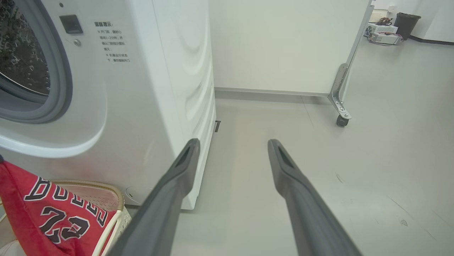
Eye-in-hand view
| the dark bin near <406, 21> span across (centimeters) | 24 |
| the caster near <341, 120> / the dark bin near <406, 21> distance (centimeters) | 241 |
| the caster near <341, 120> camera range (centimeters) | 77 |
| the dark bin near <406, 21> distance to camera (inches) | 78 |
